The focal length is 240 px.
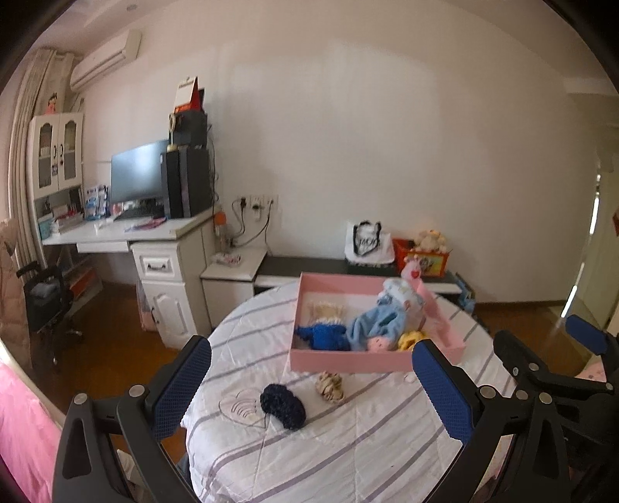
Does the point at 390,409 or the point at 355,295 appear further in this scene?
the point at 355,295

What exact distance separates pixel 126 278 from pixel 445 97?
132.75 inches

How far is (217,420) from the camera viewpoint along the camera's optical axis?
346mm

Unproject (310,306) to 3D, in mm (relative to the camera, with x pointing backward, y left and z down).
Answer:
(-703, 1, 106)

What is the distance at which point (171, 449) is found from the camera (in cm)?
86.6

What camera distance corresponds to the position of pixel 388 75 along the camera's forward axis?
117.6 centimetres

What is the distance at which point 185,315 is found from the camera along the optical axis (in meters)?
1.468

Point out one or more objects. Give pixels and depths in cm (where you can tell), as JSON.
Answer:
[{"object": "black computer tower", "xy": [188, 182], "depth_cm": 129.1}, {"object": "glass-door cabinet", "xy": [56, 151]}, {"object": "air conditioner", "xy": [106, 60]}, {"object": "plain white wall", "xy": [387, 136], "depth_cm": 137.1}, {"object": "dark monitor", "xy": [135, 172], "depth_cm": 149.9}, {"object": "white desk", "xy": [128, 236], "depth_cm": 129.9}]

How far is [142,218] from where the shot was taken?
62.09 inches

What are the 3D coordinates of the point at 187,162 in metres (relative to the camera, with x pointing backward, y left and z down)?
(-1.242, 0.753, -0.654)

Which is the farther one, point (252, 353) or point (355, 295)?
point (355, 295)

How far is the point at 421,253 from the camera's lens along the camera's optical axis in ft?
5.002

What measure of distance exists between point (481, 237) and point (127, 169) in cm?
294.3

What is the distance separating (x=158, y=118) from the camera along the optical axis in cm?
141.2

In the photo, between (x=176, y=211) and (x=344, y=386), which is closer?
(x=344, y=386)

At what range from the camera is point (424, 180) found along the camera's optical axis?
1463 millimetres

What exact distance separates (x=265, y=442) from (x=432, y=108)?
6.150 ft

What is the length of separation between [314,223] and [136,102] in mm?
1978
